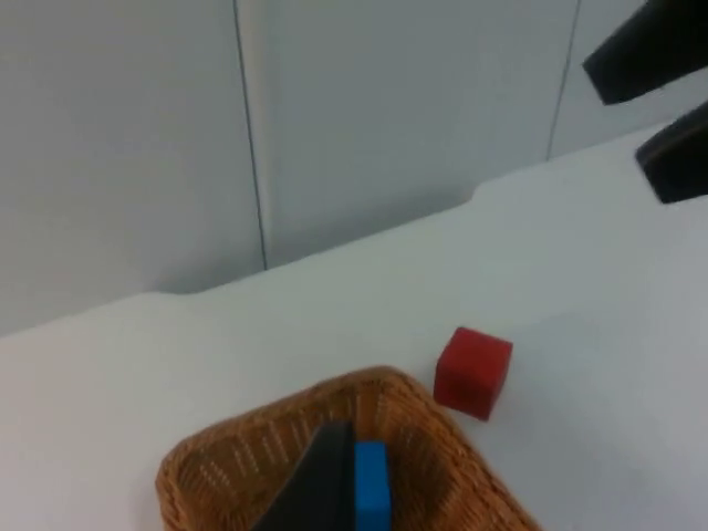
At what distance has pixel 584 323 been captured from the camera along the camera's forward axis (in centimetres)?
64.9

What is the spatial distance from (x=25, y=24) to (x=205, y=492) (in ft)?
1.169

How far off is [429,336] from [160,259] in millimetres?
274

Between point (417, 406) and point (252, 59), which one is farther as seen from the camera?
point (252, 59)

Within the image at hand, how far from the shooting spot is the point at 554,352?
2.027ft

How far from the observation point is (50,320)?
647 mm

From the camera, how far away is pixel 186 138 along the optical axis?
0.610 m

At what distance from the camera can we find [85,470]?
0.518m

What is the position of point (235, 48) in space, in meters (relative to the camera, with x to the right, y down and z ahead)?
(-0.106, -0.196, 0.584)

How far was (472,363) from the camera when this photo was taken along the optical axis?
53.7 centimetres

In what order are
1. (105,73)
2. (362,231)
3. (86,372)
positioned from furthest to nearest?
(362,231) > (86,372) > (105,73)

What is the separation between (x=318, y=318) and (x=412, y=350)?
3.87 inches

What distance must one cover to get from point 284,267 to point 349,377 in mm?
240

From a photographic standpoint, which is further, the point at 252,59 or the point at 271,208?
the point at 271,208

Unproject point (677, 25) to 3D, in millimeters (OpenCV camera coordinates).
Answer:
(118, -93, 254)

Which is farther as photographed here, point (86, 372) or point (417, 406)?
point (86, 372)

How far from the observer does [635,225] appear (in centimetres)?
78.2

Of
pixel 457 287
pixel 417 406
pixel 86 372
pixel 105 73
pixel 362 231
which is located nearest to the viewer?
pixel 417 406

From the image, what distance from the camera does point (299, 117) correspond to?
2.162 ft

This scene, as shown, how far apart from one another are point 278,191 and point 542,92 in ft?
1.157

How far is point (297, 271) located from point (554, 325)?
26.5cm

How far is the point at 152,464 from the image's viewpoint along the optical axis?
1.715 feet

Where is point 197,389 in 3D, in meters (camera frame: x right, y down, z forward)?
(-0.138, 0.096, 0.582)
